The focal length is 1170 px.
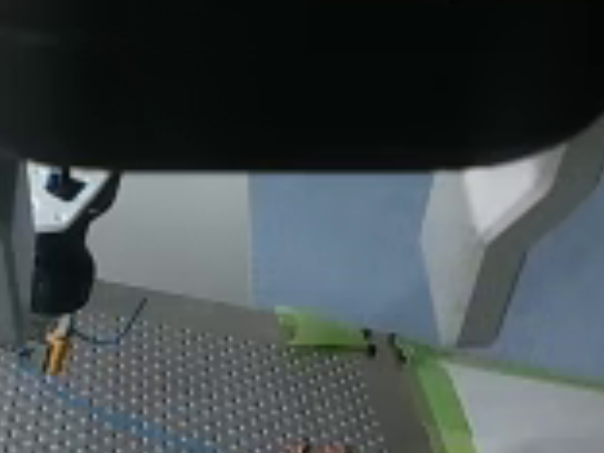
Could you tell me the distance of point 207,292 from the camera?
161.5 centimetres

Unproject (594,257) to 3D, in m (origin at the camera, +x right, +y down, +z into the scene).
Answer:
(0.320, 0.035, 1.358)

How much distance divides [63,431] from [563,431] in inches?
18.44

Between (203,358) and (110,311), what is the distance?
100 mm

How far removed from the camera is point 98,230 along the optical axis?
61.02 inches

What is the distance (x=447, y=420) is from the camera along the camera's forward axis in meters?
1.049

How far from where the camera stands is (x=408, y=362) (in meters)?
1.124

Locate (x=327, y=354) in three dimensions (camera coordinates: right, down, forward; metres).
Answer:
(0.023, 0.118, 1.095)

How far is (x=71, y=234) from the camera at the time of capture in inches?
27.11

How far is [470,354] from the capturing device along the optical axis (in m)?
1.181

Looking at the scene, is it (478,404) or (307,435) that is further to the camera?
(478,404)

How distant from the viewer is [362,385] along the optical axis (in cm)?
105.8

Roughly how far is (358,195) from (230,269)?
38.5 centimetres

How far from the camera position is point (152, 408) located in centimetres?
93.2

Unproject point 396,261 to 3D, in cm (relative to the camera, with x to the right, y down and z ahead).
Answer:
(9.6, 3.6, 122.8)

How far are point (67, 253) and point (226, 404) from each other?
30.8cm

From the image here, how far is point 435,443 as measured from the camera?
1008 millimetres

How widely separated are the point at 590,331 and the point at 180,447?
1.798ft

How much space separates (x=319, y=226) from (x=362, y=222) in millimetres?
46
